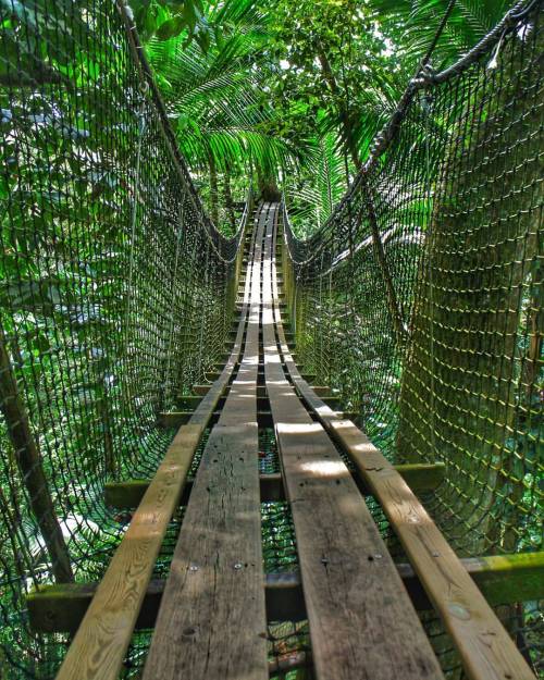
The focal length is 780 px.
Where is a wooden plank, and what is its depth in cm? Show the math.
Location: (271, 486)
Endpoints: (104, 496), (441, 477)
Apparent size = sqrt((441 - 104)^2 + (496 - 477)^2) = 338 px
Real size ≈ 90.0 cm
Distance from the camera = focal length * real size / apparent size = 780 * 90.0 / 338 = 207.7 cm
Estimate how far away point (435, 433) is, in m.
2.488
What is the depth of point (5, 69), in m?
1.668
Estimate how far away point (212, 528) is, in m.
1.734
